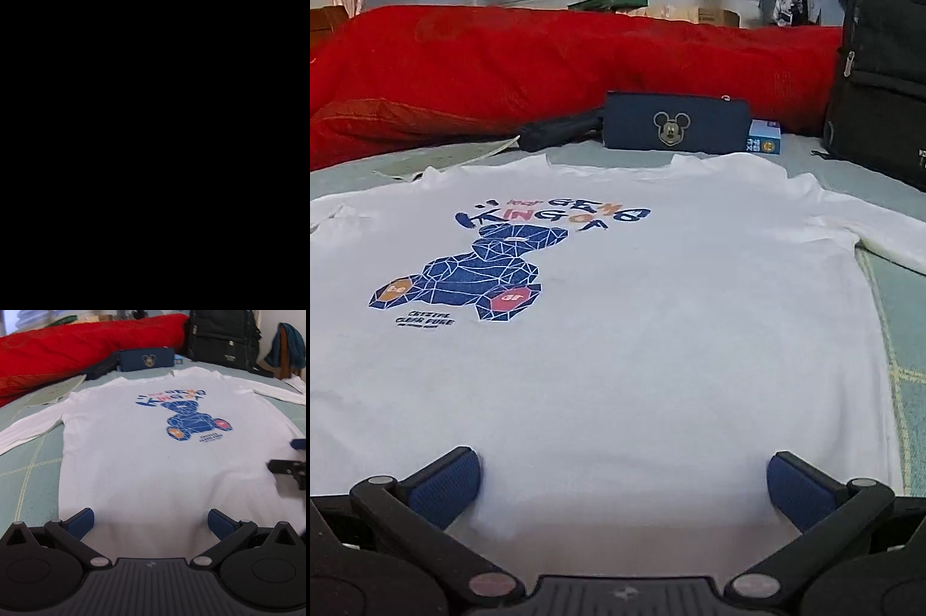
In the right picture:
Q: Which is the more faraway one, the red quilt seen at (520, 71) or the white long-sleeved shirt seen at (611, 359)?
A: The red quilt.
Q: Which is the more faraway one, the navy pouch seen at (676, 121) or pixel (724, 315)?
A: The navy pouch seen at (676, 121).
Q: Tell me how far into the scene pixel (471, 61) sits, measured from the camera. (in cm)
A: 76.2 centimetres.
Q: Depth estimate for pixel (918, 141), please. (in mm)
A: 485 millimetres.
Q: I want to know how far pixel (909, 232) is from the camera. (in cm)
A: 30.9 centimetres.
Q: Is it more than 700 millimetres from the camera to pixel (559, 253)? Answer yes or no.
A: No.
